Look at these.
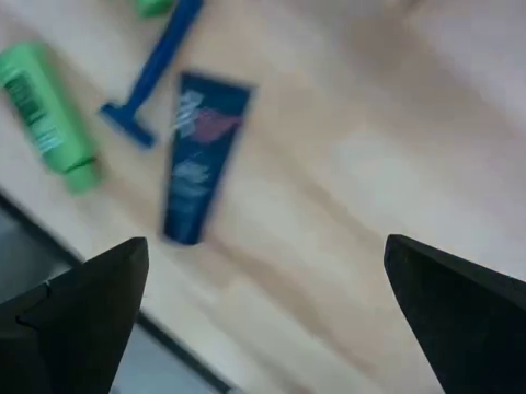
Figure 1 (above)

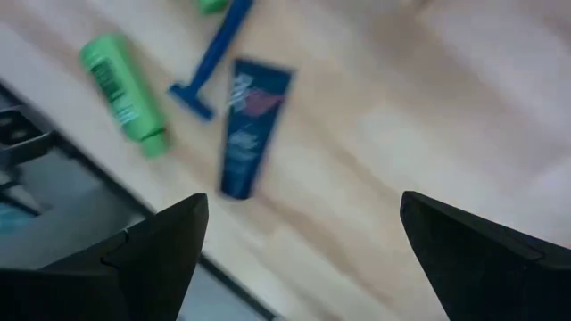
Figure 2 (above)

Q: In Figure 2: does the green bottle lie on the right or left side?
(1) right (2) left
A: (2)
